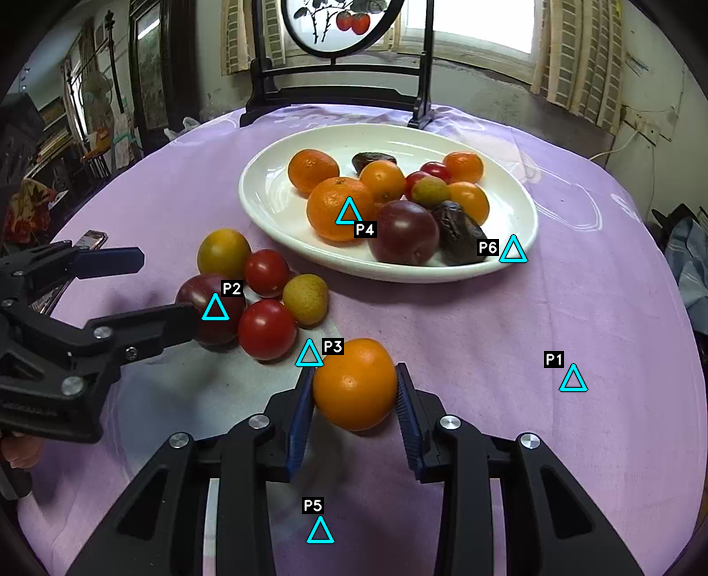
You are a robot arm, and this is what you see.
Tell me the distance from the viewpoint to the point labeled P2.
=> 12.1 cm from the camera.
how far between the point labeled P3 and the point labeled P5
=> My estimate is 9.0 cm.
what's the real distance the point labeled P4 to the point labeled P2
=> That's roughly 9.5 cm.
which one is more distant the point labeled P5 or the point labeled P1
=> The point labeled P1, it's more distant.
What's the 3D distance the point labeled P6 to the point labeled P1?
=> ~9.2 cm
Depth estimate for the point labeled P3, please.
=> 14.1 cm from the camera.
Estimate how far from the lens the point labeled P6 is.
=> Looks like 15.3 cm.
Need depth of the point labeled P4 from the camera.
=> Roughly 15.9 cm.
